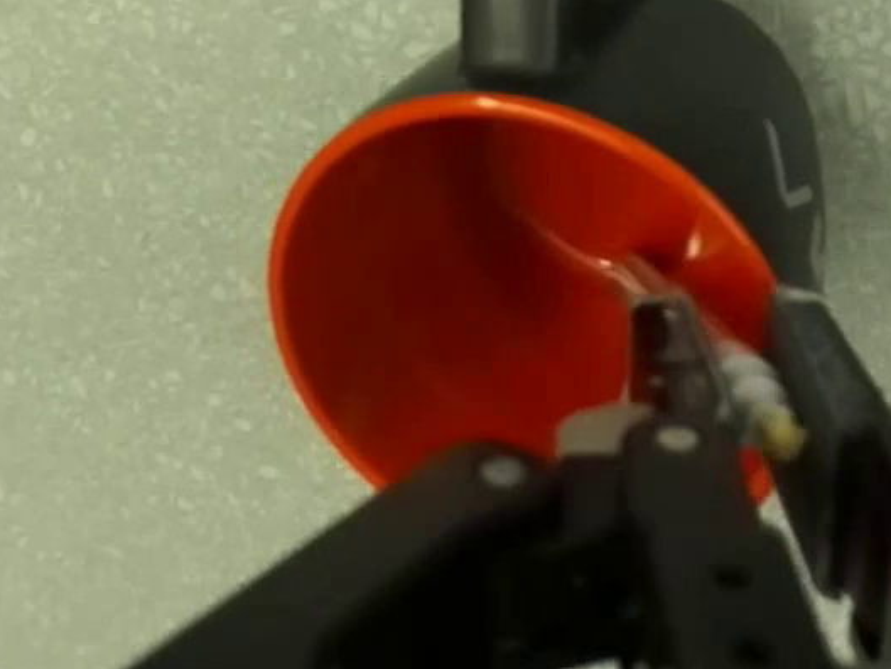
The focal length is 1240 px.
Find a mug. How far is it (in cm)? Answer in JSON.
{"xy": [451, 282], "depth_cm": 24.4}
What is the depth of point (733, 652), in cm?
9.0
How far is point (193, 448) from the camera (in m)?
0.37
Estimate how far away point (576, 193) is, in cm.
25.9
